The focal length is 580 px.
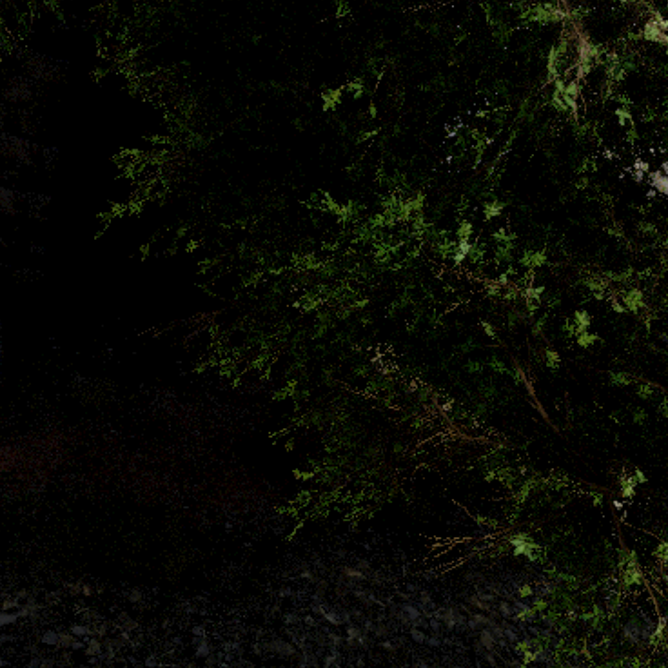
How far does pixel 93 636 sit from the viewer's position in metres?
6.11

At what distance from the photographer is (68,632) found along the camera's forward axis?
5.97 metres

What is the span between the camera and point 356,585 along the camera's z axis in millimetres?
7967

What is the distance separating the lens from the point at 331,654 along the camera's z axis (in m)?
6.77

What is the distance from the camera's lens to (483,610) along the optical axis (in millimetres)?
8357
